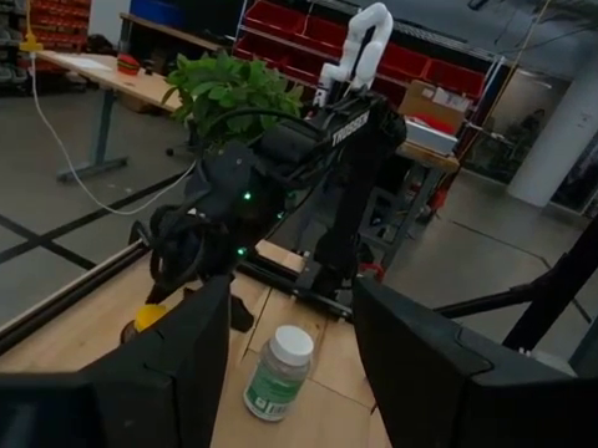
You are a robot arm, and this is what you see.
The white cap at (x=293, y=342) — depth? 47.3cm
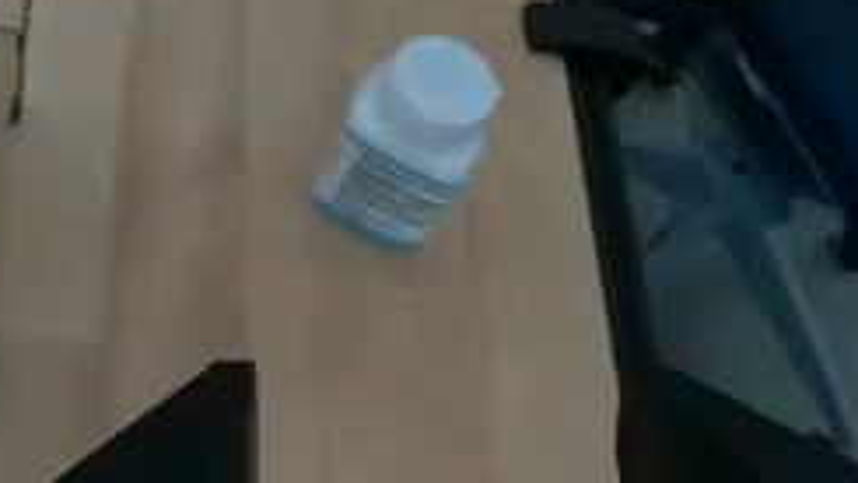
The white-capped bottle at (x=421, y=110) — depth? 37.9cm
